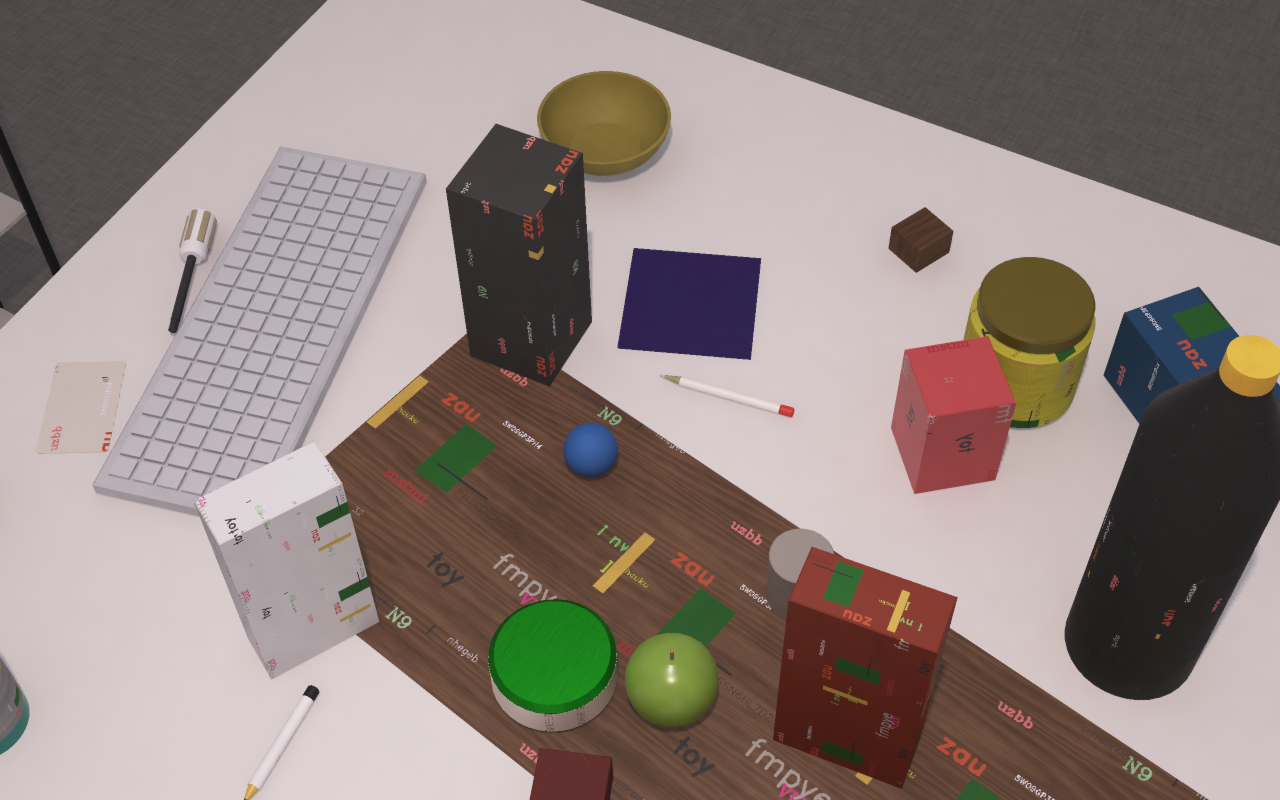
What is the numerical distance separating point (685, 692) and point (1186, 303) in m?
0.476

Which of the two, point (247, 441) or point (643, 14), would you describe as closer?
point (247, 441)

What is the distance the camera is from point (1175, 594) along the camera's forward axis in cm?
102.7

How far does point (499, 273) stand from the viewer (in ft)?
3.995

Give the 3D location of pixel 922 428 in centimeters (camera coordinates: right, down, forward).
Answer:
(19.6, 2.0, 118.5)

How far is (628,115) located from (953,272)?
31.3cm

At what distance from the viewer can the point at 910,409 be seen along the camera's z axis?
1209 millimetres

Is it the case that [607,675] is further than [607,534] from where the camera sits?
No

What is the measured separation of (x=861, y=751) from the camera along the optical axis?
1.081 meters

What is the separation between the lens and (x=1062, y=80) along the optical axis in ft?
8.931

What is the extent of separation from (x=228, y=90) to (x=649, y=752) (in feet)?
6.210

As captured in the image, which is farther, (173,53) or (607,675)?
(173,53)

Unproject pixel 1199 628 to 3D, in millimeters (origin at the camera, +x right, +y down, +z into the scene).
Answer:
(349, 143, 1065)

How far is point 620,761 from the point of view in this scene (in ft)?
3.650

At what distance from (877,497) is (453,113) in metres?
0.525

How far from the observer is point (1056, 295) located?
47.84 inches

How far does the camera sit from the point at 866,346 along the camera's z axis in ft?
4.332

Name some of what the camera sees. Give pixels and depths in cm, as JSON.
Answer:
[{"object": "box", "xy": [952, 414], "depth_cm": 116.4}, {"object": "tile", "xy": [690, 304], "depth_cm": 134.5}]
